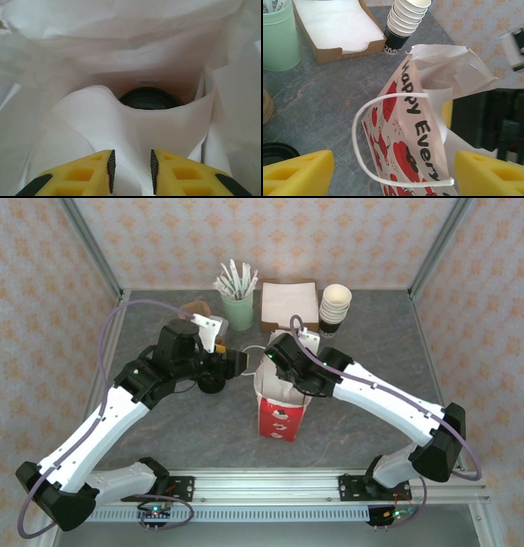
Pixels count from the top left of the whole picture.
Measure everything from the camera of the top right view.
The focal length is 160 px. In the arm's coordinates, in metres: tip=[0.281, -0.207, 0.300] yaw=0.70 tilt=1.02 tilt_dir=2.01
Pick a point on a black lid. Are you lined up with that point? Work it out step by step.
Black lid: at (277, 152)
Where the gripper would land if lowered straight down: (340, 180)
Error right in the image ≈ -0.118 m
Error up in the image ≈ 0.040 m
Image right, in the arm's axes = (cos(yaw), sin(yaw)) = (cos(0.70), sin(0.70)) = (0.765, 0.644)
Image up, in the arm's axes = (-sin(yaw), cos(yaw)) = (-0.644, 0.765)
Move = error right × image right + error up × image up = -0.118 × (0.765, 0.644) + 0.040 × (-0.644, 0.765) = (-0.116, -0.045) m
Goal = tip + move = (0.281, -0.207) + (-0.116, -0.045) = (0.165, -0.252) m
Distance to move = √((-0.116)² + (-0.045)²) = 0.124 m
Lined up (within 0.02 m)? 0.124 ≥ 0.02, so no
